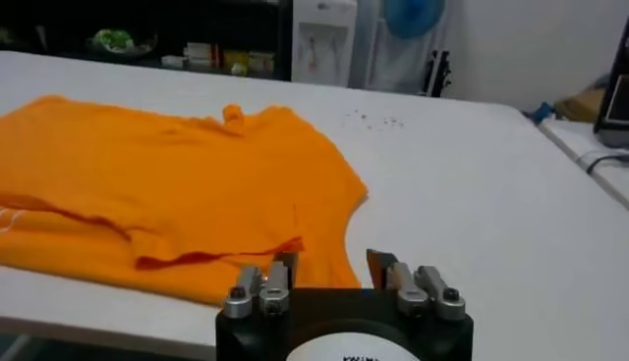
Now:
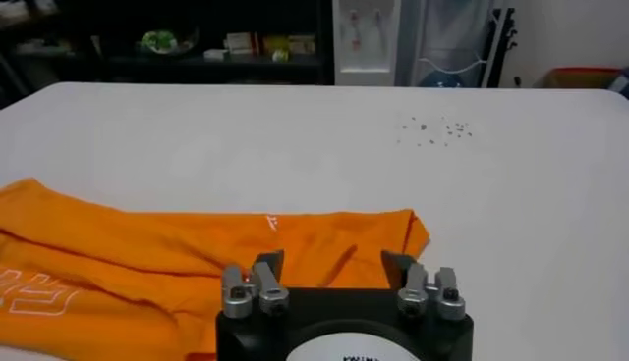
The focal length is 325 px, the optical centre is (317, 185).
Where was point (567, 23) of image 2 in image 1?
[490, 70]
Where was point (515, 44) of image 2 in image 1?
[449, 82]
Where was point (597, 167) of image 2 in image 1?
[497, 153]
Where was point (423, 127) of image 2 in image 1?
[363, 116]
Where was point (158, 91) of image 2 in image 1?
[117, 70]
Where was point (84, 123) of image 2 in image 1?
[32, 87]
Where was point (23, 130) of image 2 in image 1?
out of view
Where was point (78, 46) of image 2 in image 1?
[18, 35]
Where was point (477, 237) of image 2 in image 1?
[401, 193]
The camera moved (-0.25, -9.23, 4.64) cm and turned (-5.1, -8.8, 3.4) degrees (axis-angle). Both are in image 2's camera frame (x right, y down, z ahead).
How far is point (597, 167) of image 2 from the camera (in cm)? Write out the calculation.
Same point in image 1: (497, 153)
Lens distortion: small
Without the rotation = (497, 153) rotated by (5.1, 8.8, -3.4) degrees = (569, 105)
Shift in y = 105 − 167 = -62 px
Pixels from centre = 105 − 185 = -80 px
Depth = (focal length × move down − pixels from centre × move ahead) / shift = (325 × (-9.23) − (-80) × 4.64) / (-62) = (-2999.75 − (-371.2)) / (-62) = -2628.55 / (-62) = 42.4 cm
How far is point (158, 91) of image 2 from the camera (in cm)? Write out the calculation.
Same point in image 1: (117, 70)
Lens distortion: small
Without the rotation = (117, 70) rotated by (5.1, 8.8, -3.4) degrees = (168, 57)
Shift in y = 57 − 91 = -34 px
Pixels from centre = 57 − 185 = -128 px
Depth = (focal length × move down − pixels from centre × move ahead) / shift = (325 × (-9.23) − (-128) × 4.64) / (-34) = (-2999.75 − (-593.92)) / (-34) = -2405.83 / (-34) = 70.8 cm
